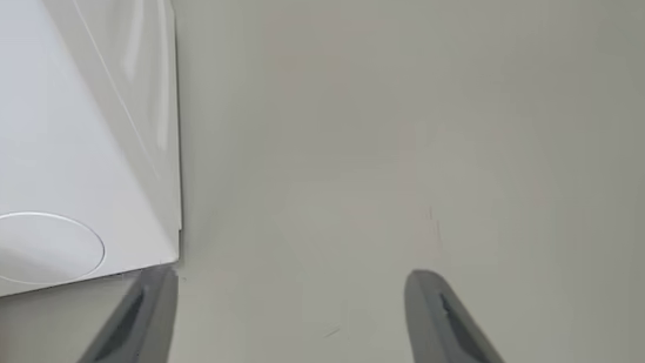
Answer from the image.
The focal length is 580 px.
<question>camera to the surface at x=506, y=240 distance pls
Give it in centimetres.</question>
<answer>~47.1 cm</answer>
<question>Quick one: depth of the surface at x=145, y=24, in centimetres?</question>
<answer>~51.4 cm</answer>
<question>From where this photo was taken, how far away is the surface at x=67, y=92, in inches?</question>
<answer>~12.9 in</answer>
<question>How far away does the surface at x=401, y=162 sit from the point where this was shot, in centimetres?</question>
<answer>~53.3 cm</answer>
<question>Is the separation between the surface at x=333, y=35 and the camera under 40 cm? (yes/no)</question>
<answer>No</answer>
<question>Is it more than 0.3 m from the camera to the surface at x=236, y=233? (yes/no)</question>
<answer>Yes</answer>
